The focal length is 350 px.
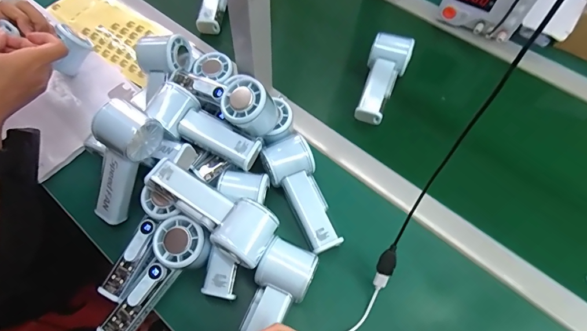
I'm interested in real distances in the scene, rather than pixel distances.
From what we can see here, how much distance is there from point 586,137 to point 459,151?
0.17 meters

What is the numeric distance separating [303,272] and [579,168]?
0.45 meters

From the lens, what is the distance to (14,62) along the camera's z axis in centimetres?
36.2

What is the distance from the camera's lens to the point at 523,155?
1.915ft

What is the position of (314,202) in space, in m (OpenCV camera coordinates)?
(0.024, 0.046, 0.443)

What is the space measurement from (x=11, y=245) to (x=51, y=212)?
3.04 inches

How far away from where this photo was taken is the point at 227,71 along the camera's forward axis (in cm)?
50.9

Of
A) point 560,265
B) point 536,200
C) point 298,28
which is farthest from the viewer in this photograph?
point 298,28

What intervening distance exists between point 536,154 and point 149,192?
576 mm

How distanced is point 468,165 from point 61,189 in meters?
0.64

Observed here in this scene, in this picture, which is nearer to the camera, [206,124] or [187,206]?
[187,206]

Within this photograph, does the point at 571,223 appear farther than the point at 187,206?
Yes

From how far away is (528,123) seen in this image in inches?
23.12

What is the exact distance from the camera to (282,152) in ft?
1.50

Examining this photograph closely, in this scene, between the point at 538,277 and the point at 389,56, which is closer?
the point at 538,277

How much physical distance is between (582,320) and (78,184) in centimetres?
63.5

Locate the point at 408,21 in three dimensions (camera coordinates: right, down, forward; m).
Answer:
(0.227, -0.286, 0.714)

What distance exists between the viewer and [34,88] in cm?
38.4

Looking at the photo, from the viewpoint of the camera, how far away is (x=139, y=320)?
38.3 centimetres

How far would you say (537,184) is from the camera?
0.56 m

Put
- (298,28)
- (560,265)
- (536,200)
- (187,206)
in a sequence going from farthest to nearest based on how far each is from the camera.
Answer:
(298,28), (536,200), (560,265), (187,206)

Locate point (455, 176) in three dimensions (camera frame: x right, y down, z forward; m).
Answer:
(0.273, 0.019, 0.617)

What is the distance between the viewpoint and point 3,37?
0.39 m
